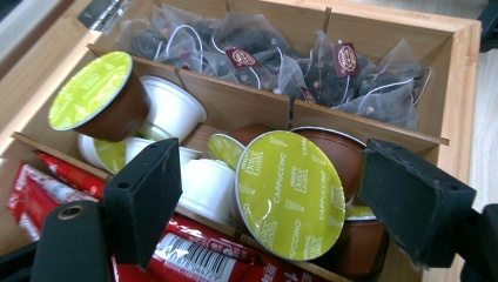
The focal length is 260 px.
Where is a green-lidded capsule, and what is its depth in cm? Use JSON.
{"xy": [289, 194], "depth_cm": 9.1}
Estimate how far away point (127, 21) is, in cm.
18.3
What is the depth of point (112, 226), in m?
0.06
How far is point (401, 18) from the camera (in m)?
0.14
